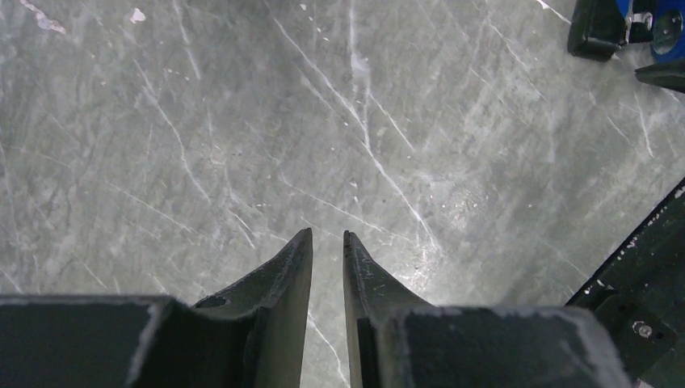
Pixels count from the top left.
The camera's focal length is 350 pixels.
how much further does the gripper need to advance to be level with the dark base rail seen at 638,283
Approx. 4.8 centimeters.
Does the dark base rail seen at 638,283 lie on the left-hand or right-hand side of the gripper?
I'd say right.
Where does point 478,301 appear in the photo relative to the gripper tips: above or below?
Point 478,301 appears below the gripper tips in the photo.
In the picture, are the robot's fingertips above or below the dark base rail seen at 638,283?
In the picture, the robot's fingertips are above the dark base rail seen at 638,283.
